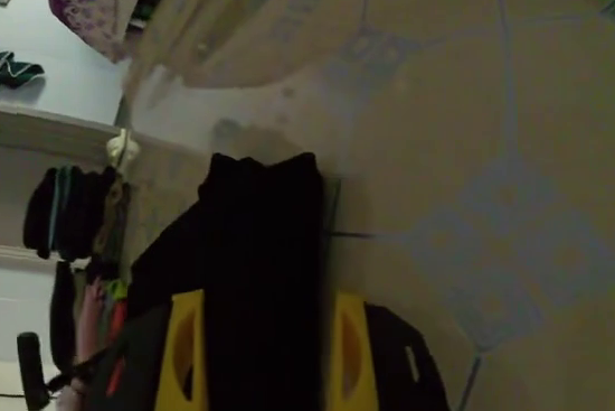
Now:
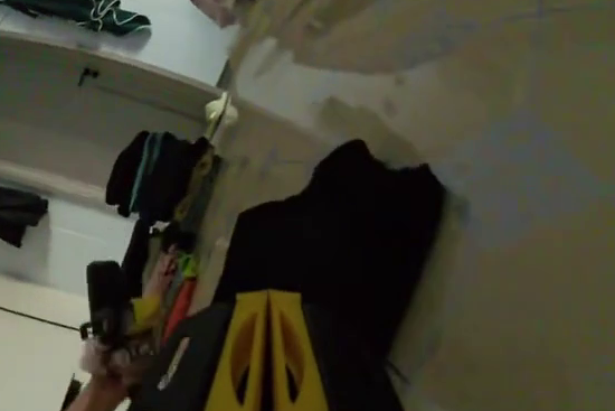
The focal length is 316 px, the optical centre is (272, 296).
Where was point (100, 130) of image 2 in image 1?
[5, 187]
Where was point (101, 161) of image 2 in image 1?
[11, 219]
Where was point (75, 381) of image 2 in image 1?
out of view
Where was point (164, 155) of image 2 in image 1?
[75, 188]
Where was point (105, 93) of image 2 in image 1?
[6, 149]
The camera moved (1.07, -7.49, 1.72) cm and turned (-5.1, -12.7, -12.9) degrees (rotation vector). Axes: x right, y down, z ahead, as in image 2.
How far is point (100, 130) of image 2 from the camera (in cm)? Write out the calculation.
Same point in image 1: (5, 187)
Lens distortion: too large to triangulate
Depth ≈ 182.3 cm
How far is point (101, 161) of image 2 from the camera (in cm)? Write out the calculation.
Same point in image 1: (11, 219)
Lens distortion: too large to triangulate
Depth ≈ 188.1 cm
